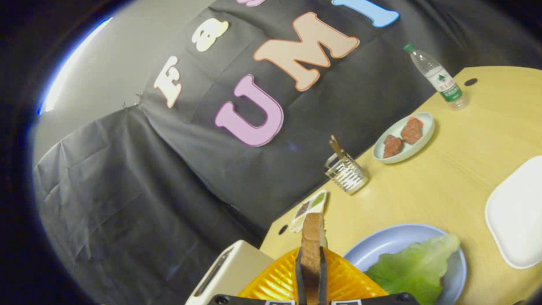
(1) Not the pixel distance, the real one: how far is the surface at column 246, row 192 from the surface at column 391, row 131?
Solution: Taking depth into account, the surface at column 246, row 192 and the surface at column 391, row 131 are 0.738 meters apart.
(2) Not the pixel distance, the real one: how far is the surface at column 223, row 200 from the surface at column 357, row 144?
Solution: Taking depth into account, the surface at column 223, row 200 and the surface at column 357, row 144 are 0.746 meters apart.
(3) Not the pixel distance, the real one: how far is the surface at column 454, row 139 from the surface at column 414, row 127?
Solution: Taking depth into account, the surface at column 454, row 139 and the surface at column 414, row 127 are 0.160 meters apart.
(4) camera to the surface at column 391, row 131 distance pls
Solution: Relative to the camera, the surface at column 391, row 131 sits at a depth of 0.530 meters.
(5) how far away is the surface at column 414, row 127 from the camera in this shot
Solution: In camera coordinates, the surface at column 414, row 127 has a depth of 0.405 meters.
